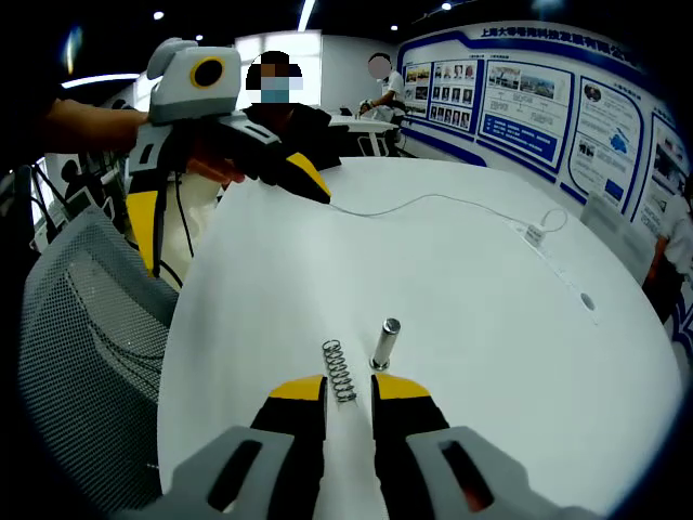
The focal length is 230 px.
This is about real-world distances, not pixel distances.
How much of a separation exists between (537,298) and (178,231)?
2536 mm

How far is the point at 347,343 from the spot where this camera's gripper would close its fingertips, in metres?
0.069

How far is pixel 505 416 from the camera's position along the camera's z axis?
131 mm

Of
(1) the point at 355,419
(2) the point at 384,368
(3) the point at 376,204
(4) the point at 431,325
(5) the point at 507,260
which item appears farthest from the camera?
(3) the point at 376,204

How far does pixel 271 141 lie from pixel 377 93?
4733 millimetres

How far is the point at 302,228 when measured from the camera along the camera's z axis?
0.335 metres

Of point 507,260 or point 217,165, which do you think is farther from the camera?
point 507,260

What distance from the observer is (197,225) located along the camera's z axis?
1.848 meters

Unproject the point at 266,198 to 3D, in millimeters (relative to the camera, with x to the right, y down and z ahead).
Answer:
(-165, -138, 418)

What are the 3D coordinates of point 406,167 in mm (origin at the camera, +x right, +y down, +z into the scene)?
(168, -299, 619)

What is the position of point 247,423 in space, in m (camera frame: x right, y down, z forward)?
(-0.078, 0.117, 0.131)

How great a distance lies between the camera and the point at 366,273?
264 mm

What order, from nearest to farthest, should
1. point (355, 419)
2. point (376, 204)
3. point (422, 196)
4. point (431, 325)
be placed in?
point (355, 419) → point (431, 325) → point (376, 204) → point (422, 196)

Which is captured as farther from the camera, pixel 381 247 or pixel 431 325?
pixel 381 247

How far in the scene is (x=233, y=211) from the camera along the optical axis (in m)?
0.378

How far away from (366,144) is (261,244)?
7.244 feet

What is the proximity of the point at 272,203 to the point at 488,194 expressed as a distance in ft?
1.800

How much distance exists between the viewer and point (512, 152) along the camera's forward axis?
170.3 centimetres

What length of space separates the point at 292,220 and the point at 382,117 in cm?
241.1

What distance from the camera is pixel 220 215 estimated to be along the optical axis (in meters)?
0.369

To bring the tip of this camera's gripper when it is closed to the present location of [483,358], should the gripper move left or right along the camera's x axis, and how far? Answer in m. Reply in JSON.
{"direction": "right", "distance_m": 0.123}

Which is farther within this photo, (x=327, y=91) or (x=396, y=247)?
(x=327, y=91)

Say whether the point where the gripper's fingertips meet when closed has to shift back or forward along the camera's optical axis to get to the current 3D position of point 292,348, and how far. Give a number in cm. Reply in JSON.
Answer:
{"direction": "forward", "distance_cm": 6.1}

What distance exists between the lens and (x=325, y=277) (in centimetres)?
25.5

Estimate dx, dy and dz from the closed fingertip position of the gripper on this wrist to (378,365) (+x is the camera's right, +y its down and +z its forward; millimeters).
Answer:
(19, 17, 47)

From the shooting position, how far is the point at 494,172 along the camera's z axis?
755mm

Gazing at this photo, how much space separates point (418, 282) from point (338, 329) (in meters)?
0.111
